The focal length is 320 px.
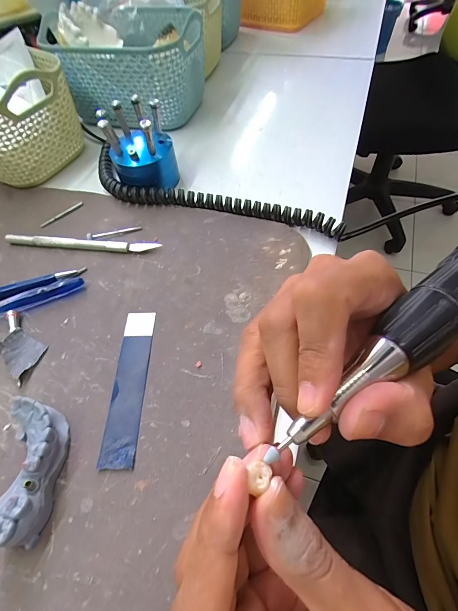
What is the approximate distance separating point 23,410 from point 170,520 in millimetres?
103

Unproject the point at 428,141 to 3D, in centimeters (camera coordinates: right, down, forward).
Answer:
(55.6, -45.8, 88.9)

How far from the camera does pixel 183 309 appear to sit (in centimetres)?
23.7

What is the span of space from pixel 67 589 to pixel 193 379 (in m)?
0.117

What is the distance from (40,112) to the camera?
29.9 centimetres

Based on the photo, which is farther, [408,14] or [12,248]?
[408,14]

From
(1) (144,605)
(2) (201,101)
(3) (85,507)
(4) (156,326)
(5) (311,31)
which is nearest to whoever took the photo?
(1) (144,605)

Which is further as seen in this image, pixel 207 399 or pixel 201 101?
pixel 201 101

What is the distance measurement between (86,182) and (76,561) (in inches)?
12.96

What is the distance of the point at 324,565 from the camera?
103 millimetres

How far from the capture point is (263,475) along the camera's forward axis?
0.361 feet

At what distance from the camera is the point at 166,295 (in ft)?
0.803

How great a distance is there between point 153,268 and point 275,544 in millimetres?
207

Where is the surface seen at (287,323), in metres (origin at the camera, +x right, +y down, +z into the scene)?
(0.023, 0.007, 0.126)

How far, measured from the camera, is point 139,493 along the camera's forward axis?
6.83 inches

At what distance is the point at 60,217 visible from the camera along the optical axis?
30.2 centimetres

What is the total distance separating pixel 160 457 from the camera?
0.183m

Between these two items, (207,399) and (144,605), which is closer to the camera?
(144,605)

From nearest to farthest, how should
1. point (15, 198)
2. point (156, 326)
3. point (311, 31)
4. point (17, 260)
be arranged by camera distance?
point (156, 326)
point (17, 260)
point (15, 198)
point (311, 31)

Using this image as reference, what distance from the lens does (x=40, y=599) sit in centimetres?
15.2

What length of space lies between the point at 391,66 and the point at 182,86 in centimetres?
106.0

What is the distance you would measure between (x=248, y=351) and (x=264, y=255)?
0.460 ft

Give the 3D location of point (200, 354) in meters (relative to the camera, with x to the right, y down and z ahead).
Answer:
(-0.019, 0.033, 0.217)
